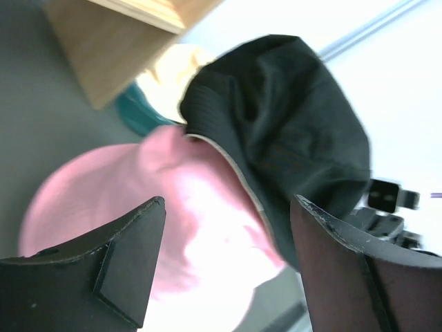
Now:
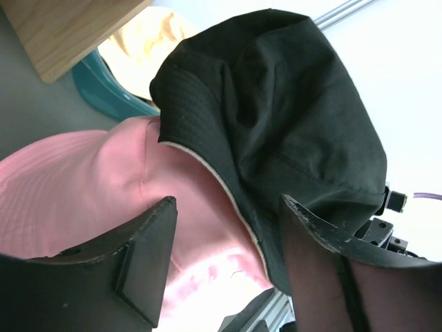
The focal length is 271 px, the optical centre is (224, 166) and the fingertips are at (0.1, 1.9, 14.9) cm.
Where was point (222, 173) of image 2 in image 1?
[231, 157]
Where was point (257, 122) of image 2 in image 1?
[258, 116]
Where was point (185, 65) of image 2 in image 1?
[203, 82]
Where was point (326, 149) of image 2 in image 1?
[315, 134]
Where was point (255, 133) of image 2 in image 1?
[257, 125]
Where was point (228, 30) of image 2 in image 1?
[238, 54]
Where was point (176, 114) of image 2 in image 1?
[196, 115]
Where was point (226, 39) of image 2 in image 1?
[234, 60]
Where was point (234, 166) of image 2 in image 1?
[242, 151]
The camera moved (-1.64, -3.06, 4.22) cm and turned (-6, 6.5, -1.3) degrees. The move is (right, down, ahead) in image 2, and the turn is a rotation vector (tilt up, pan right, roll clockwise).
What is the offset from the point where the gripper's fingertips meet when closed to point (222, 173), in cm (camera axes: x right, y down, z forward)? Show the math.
In image 1: (231, 157)
Lens distortion: small
Corrected for the turn = (231, 157) rotated by (6, -6.5, 1.3) degrees = (201, 128)
Disparity in y = 128 - 173 = -45 px
Pixels from centre = 128 - 166 = -38 px
Depth = (focal length * move down - pixels from centre * move ahead) / disparity = (271 * (-3.06) - (-38) * 4.22) / (-45) = (-829.26 - (-160.36)) / (-45) = -668.9 / (-45) = 14.9 cm
Right of the camera = (x - centre x) * depth / focal length = (222 - 224) * 14.9 / 271 = -0.1 cm
Down from the camera = (y - centre y) * depth / focal length = (173 - 166) * 14.9 / 271 = 0.4 cm
From the fingertips = (right, down, depth) - fingertips = (-0.1, 0.4, 14.9) - (0.1, 1.9, 14.9) = (-0.2, -1.5, 0.0) cm
Between the fingers? maybe
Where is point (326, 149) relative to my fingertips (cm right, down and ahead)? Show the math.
In image 1: (315, 134)
Lens distortion: small
Corrected for the turn = (315, 134) rotated by (6, -6.5, 1.3) degrees = (284, 108)
Disparity in x = 284 - 326 = -42 px
Pixels from centre = 284 - 224 = 60 px
Depth = (focal length * move right - pixels from centre * move ahead) / disparity = (271 * (-1.64) - 60 * 4.22) / (-42) = (-444.44 - 253.2) / (-42) = -697.64 / (-42) = 16.6 cm
Right of the camera = (x - centre x) * depth / focal length = (326 - 224) * 16.6 / 271 = 6.2 cm
Down from the camera = (y - centre y) * depth / focal length = (149 - 166) * 16.6 / 271 = -1.0 cm
From the fingertips = (right, down, depth) - fingertips = (6.2, -1.0, 16.6) - (0.1, 1.9, 14.9) = (6.1, -2.9, 1.7) cm
Between the fingers? no
